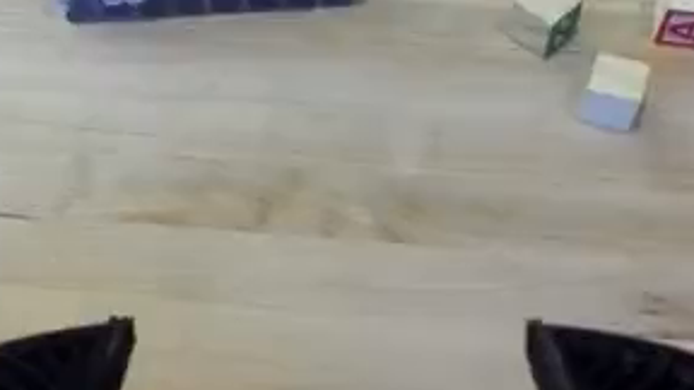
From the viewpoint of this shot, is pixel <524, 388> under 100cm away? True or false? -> True
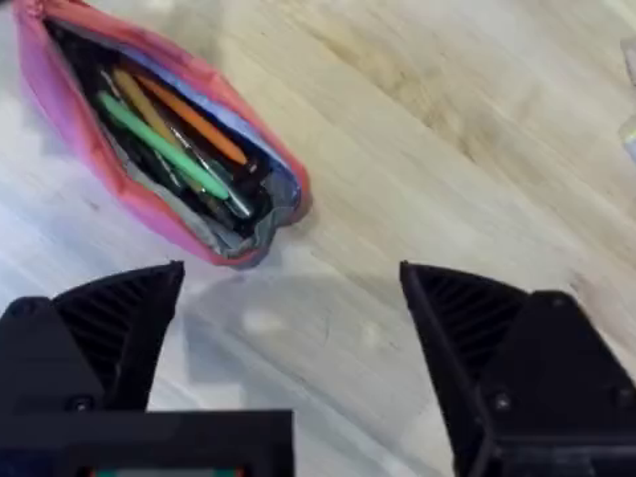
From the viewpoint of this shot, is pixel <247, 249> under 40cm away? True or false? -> True
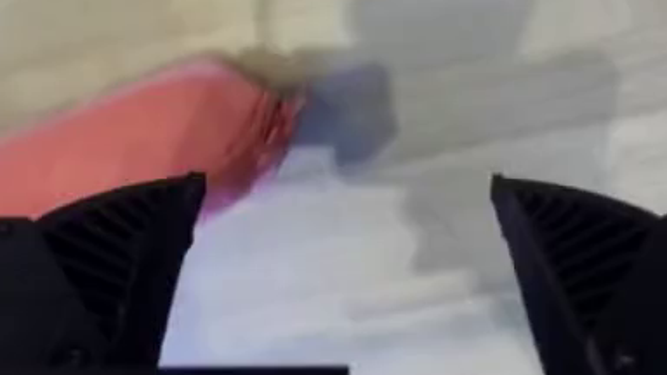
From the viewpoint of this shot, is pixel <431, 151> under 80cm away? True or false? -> True
